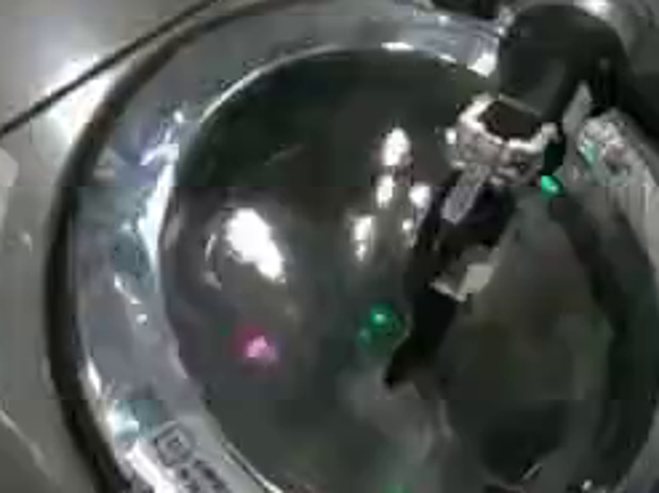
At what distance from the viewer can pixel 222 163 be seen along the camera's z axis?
2.486 ft

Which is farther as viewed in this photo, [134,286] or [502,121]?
[134,286]

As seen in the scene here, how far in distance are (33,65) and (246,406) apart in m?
0.343

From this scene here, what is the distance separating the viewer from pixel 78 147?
730 millimetres

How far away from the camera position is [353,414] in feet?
2.352

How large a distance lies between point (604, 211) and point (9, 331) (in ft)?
1.671

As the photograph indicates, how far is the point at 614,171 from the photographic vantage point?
2.632 feet

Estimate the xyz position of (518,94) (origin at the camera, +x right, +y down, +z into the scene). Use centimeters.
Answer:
(9.0, -7.2, 43.0)

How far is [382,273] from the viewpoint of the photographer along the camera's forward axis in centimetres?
77.0

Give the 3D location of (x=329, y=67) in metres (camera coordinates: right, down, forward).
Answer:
(-0.001, -0.156, 0.788)

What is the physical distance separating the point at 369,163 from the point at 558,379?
0.829 ft

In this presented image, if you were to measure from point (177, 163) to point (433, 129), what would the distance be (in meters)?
0.244

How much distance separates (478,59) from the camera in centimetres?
81.2

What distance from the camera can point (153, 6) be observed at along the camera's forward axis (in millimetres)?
817

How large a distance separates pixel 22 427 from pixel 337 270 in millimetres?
293

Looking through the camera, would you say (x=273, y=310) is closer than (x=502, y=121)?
No

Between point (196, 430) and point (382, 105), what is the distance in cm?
35.2

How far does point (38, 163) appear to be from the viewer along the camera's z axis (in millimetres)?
712

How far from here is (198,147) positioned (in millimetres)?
730

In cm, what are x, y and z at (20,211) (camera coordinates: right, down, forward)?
(-24.6, -2.7, 69.1)

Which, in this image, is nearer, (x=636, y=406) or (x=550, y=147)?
(x=550, y=147)
